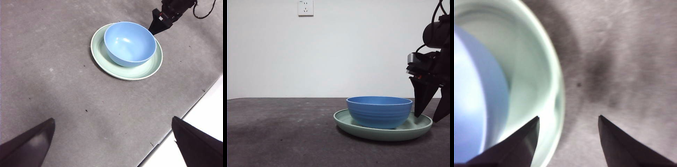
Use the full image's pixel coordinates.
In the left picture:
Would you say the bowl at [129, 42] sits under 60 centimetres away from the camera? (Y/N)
Y
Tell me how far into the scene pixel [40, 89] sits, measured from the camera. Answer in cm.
35.7 centimetres
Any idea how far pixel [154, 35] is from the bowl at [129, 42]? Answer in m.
0.110 metres
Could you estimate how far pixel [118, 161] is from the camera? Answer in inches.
12.3 inches
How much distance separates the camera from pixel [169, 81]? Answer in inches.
17.0 inches
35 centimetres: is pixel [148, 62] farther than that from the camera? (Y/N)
Y
